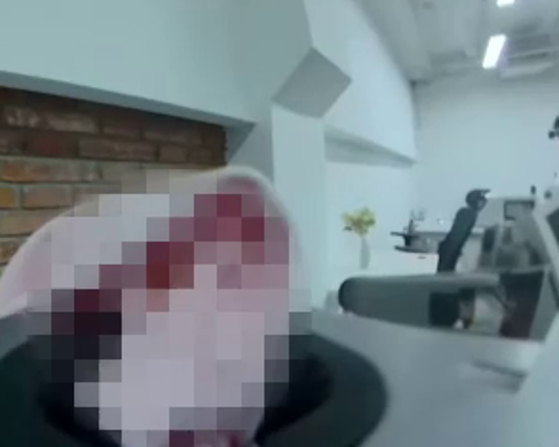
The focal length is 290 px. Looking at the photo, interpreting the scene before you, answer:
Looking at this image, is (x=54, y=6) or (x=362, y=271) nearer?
(x=54, y=6)

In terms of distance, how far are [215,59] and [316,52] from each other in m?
0.310

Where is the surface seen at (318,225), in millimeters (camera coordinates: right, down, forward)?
(152, 9, 1197)

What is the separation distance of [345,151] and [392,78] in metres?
1.829

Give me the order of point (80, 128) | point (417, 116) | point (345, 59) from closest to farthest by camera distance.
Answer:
point (80, 128) → point (345, 59) → point (417, 116)

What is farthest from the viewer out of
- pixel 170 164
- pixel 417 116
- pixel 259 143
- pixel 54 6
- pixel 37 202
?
pixel 417 116

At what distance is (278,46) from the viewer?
2.646 ft

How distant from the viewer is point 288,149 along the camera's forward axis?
96.6 cm

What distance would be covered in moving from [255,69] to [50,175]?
2.307 feet

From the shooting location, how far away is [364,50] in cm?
218.9

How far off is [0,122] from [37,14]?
9.37 inches

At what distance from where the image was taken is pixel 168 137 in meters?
0.751

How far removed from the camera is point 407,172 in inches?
199.71

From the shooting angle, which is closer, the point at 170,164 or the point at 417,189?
the point at 170,164

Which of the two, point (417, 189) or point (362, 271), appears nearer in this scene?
point (362, 271)

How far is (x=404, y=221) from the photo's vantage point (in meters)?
4.671

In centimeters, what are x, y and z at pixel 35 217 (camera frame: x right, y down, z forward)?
(-49.3, 1.5, 45.7)

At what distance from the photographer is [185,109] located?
0.647m

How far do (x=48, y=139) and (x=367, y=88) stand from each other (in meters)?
2.216

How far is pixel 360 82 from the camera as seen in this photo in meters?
1.959

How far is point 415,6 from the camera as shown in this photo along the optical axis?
274.2 centimetres

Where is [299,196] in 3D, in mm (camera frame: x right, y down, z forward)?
(71, -91, 1047)

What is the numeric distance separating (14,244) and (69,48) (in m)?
0.423
